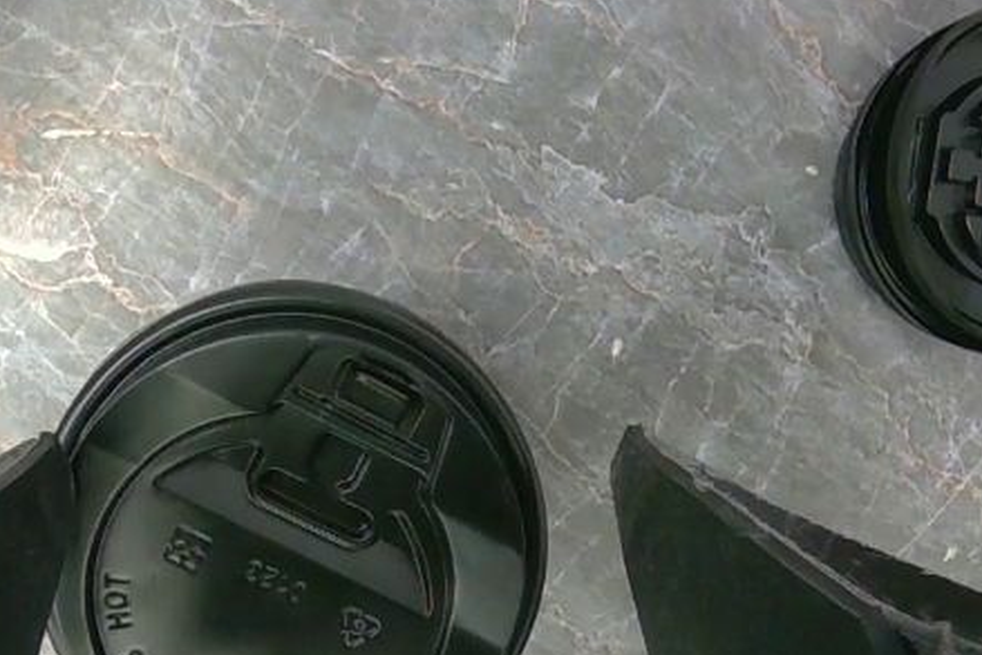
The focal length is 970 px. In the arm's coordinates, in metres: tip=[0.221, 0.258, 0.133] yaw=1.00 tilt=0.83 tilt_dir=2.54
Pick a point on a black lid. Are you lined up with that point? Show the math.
Black lid: at (298, 602)
Going straight down, the gripper lands at: (340, 453)
Gap right in the picture ≈ -0.007 m
Gap up in the picture ≈ -0.025 m
Picture right, in the arm's axes = (cos(yaw), sin(yaw)) = (cos(1.00), sin(1.00)) = (0.540, 0.841)
Picture up, in the arm's axes = (-sin(yaw), cos(yaw)) = (-0.841, 0.540)
Move = gap right × picture right + gap up × picture up = -0.007 × (0.540, 0.841) + (-0.025) × (-0.841, 0.540) = (0.017, -0.019) m
New position = tip + move = (0.221, 0.258) + (0.017, -0.019) = (0.238, 0.239) m
Length of the move = √(0.017² + (-0.019)²) = 0.025 m
Lined up (within 0.02 m)? 0.025 ≥ 0.02, so no
